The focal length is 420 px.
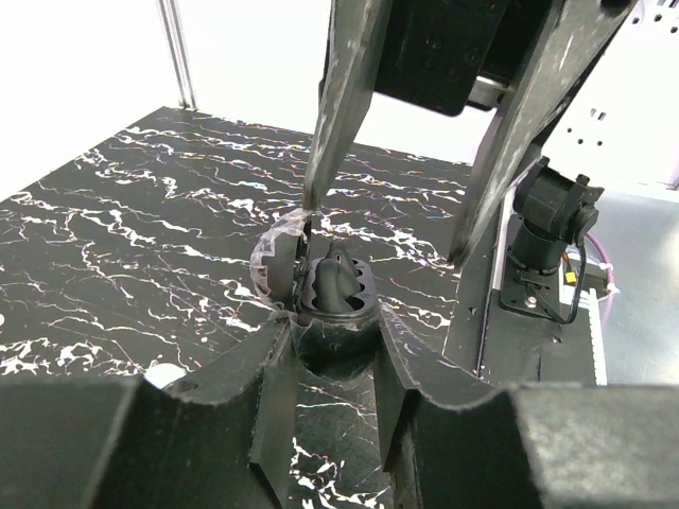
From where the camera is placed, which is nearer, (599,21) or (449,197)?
(599,21)

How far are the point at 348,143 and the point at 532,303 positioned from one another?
0.44 m

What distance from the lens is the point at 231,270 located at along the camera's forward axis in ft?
1.79

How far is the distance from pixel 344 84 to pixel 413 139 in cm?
72.9

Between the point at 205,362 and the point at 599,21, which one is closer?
the point at 599,21

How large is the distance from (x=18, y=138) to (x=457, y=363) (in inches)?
28.79

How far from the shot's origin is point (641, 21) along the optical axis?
1.226 feet

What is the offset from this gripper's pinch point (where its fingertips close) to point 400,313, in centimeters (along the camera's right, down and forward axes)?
(7.3, 4.6, 34.5)

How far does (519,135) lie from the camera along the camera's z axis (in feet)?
0.37

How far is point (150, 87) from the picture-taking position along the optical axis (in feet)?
2.86

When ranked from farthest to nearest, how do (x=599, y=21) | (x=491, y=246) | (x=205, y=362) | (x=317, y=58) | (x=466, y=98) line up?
(x=317, y=58) → (x=491, y=246) → (x=205, y=362) → (x=466, y=98) → (x=599, y=21)

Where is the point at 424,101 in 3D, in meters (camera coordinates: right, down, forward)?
(0.035, -0.065, 0.171)

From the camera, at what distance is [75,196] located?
65.7 centimetres

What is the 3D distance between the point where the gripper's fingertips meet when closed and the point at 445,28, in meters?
0.11

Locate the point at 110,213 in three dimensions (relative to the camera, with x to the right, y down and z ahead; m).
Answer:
(-0.352, -0.068, 0.628)

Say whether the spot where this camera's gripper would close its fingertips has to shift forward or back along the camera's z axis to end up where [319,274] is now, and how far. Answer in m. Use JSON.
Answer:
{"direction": "back", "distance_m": 0.028}

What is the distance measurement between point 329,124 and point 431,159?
0.69m

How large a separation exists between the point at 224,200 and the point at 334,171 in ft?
1.83

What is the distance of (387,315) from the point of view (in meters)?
0.13

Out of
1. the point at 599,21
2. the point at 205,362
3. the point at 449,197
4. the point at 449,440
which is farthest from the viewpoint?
the point at 449,197

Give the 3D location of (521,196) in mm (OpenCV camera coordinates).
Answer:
(212, -72, 483)

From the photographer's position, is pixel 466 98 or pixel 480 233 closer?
pixel 480 233

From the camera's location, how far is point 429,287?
53.5 cm

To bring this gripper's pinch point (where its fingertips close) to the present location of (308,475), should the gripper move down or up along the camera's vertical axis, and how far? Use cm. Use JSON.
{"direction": "down", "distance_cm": 17.4}

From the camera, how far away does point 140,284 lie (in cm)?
52.4

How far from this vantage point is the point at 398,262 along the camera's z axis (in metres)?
0.57

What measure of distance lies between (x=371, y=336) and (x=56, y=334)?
487mm
